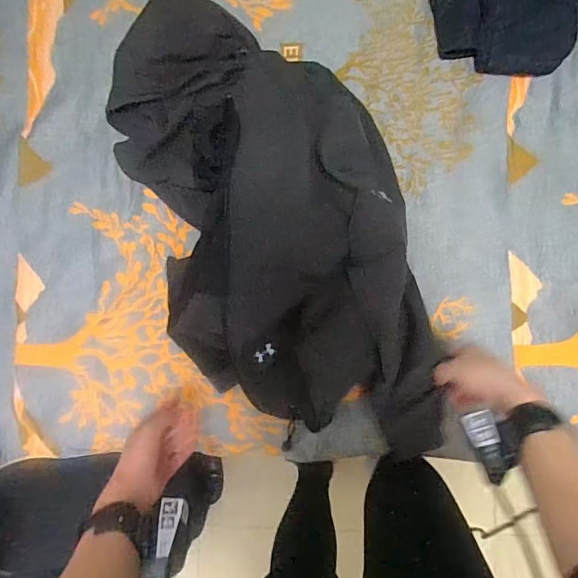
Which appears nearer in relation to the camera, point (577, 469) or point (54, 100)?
point (577, 469)

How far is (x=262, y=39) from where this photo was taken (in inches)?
29.12

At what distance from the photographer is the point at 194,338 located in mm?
700

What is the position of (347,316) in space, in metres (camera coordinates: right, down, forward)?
(0.089, 0.042, 0.665)

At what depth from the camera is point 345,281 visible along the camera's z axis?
25.98 inches

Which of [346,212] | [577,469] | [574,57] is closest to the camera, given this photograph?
[577,469]

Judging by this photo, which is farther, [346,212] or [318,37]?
[318,37]

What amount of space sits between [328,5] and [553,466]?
2.462 ft

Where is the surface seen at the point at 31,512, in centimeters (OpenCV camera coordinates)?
(-67.6, 58.7, 119.2)

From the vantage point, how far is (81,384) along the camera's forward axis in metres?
0.74

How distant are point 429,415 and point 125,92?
0.69 meters

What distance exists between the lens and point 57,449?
77.6 centimetres

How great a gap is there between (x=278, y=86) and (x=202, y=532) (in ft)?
3.83

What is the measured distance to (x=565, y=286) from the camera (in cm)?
72.5

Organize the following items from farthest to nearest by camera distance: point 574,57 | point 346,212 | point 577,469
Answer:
point 574,57 > point 346,212 > point 577,469

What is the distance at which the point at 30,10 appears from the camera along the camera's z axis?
737 mm

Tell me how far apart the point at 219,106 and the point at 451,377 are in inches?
20.67

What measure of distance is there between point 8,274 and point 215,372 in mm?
377

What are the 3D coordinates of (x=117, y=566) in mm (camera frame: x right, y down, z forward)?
(-156, 253, 413)

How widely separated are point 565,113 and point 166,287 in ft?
2.40

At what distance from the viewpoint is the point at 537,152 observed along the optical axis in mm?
737

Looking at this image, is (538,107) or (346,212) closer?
(346,212)

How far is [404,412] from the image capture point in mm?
625
